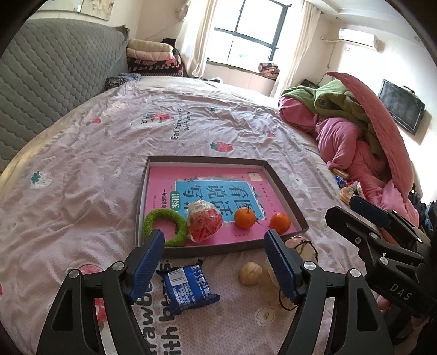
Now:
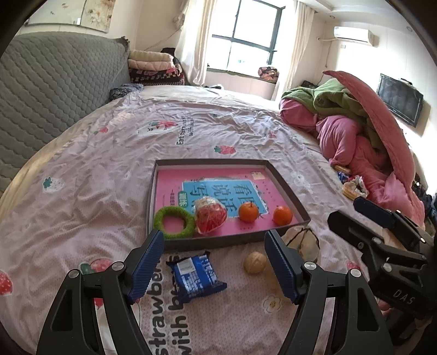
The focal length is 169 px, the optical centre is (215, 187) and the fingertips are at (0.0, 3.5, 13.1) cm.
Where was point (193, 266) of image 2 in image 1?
[184, 277]
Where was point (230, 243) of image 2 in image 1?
[225, 251]
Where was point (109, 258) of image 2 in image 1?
[96, 265]
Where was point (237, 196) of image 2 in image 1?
[233, 199]
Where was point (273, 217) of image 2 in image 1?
[270, 223]
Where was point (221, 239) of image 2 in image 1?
[215, 247]
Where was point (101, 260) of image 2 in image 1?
[88, 266]
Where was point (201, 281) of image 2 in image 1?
[193, 293]
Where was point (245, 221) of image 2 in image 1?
[240, 227]
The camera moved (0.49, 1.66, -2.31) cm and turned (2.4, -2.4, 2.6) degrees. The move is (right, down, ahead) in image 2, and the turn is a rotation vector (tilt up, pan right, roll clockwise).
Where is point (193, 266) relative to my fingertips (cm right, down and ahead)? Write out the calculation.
Same point in image 1: (184, 277)
Lens distortion: too large to triangulate
Depth by eye ≈ 21.1 cm
Right of the camera ≈ -3.1 cm
Down from the camera ≈ 10.8 cm
Offset = (right, down, depth) - fingertips = (-3.1, 10.8, 21.1) - (0.0, 3.5, 13.1) = (-3.1, 7.3, 8.0) cm
If I closed now, would that point be between the fingertips? no
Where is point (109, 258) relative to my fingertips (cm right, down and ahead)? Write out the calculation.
Same point in image 1: (96, 265)
Lens distortion: too large to triangulate
Depth by eye ≈ 20.1 cm
Right of the camera ≈ -16.1 cm
Down from the camera ≈ 10.8 cm
Offset = (right, down, depth) - fingertips = (-16.1, 10.8, 20.1) - (0.0, 3.5, 13.1) = (-16.1, 7.3, 7.0) cm
If I closed now, would that point be between the fingertips? no
